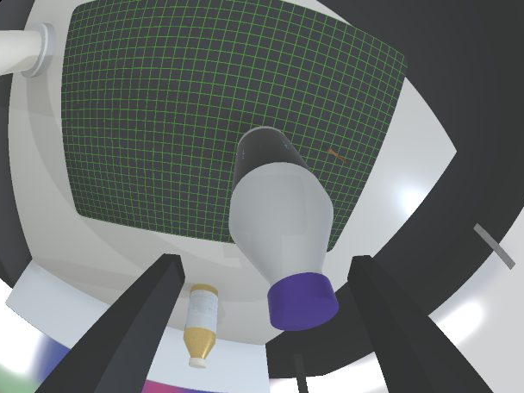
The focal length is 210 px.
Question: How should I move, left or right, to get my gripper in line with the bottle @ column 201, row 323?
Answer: Left.

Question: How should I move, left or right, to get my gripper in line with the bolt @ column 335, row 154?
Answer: Right.

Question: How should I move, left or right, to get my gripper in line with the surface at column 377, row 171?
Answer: Right.

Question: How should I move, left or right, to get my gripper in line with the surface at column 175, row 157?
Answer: Left.

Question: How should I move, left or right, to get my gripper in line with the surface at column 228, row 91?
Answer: Left.

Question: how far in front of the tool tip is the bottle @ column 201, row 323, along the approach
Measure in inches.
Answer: 6.3 in more.

